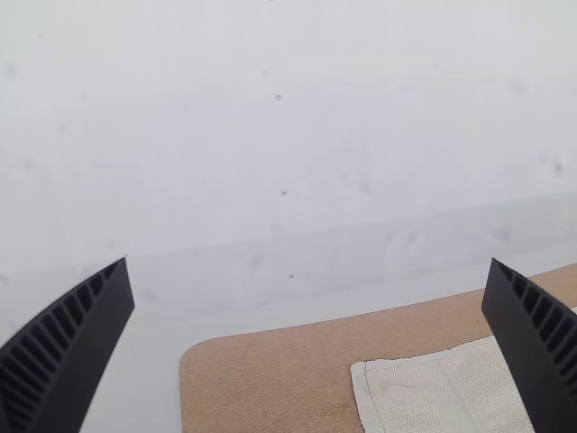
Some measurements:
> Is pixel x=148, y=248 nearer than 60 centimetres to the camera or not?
no
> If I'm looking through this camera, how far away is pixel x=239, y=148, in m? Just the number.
0.704
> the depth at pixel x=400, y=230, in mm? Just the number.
818
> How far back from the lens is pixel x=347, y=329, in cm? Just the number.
46.6
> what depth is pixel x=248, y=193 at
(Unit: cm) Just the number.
73.9
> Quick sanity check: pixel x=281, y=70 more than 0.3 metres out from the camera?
yes
